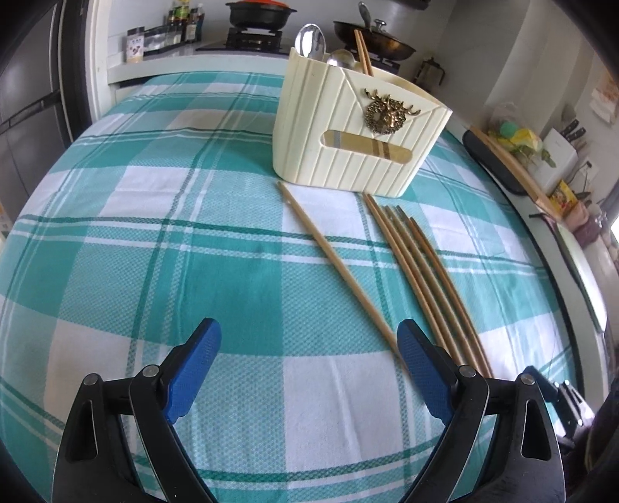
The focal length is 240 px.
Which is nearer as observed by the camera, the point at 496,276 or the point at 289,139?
the point at 289,139

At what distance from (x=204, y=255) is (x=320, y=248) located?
0.091 m

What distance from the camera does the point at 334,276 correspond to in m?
0.180

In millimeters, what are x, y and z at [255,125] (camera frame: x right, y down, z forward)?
(-72, -183, 294)

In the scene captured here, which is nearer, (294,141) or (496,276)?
(294,141)

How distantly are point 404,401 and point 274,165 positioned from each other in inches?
9.41

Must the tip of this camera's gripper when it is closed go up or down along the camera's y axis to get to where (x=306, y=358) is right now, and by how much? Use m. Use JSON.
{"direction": "down", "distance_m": 0.029}

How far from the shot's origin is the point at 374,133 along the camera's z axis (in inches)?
7.42

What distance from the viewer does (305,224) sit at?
203mm

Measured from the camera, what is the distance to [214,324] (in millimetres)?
105

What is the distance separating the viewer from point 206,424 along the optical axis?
0.331 ft

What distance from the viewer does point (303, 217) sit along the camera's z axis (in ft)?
0.670

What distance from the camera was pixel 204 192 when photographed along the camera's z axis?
0.653 ft

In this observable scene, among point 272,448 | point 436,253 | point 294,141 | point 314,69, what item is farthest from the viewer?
point 436,253

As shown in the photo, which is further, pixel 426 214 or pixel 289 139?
pixel 426 214

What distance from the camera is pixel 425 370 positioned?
0.078m

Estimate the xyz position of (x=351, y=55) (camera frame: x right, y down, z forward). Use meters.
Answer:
(0.053, -0.239, 0.207)

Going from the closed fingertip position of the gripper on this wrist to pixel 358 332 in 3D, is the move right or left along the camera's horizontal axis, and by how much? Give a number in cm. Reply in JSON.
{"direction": "right", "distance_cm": 3.6}

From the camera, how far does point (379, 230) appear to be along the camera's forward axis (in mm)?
225

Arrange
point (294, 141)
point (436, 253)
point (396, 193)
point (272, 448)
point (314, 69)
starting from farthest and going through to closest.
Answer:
point (396, 193) → point (436, 253) → point (294, 141) → point (314, 69) → point (272, 448)

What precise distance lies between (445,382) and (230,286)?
0.452ft

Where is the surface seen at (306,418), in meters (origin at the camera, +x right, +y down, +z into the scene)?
(0.000, 0.095, 0.117)

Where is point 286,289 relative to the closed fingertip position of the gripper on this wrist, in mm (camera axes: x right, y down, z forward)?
(-14, -12, 35)

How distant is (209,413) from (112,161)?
0.281 metres

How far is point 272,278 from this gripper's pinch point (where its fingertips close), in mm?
49

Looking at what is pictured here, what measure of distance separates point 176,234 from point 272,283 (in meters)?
0.086

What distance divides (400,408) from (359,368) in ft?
0.142
